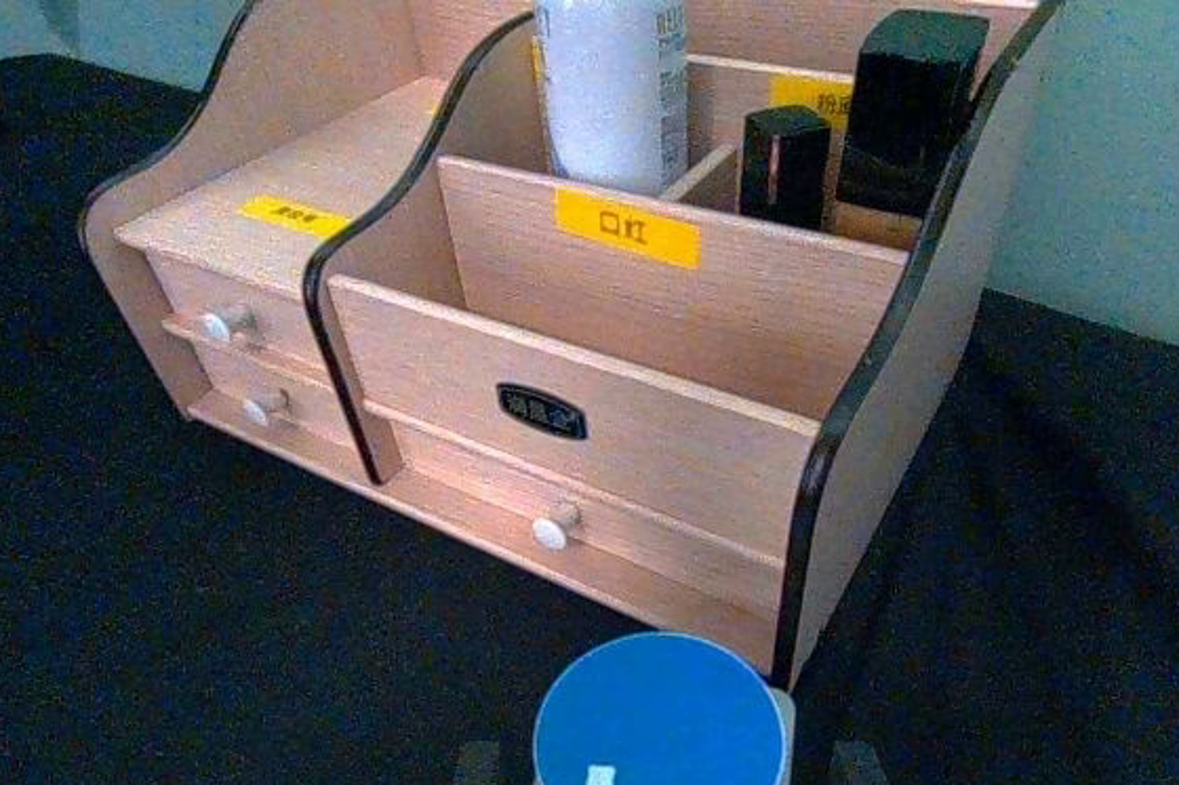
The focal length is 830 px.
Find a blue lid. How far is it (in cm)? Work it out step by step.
Location: (636, 703)
Edge pixels: (535, 746), (784, 746)
Apparent span = 784 - 535 = 249 px
Actual span ≈ 4.9 cm
Distance = focal length * actual span / apparent span = 830 * 4.9 / 249 = 16.3 cm
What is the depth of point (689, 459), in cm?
21.8
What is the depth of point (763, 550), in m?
0.23
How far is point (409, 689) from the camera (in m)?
0.26
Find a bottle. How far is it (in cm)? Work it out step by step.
Location: (617, 110)
Edge pixels: (546, 97), (687, 97)
Apparent span = 687 - 546 = 141 px
Actual span ≈ 4.3 cm
Distance = focal length * actual span / apparent span = 830 * 4.3 / 141 = 25.3 cm
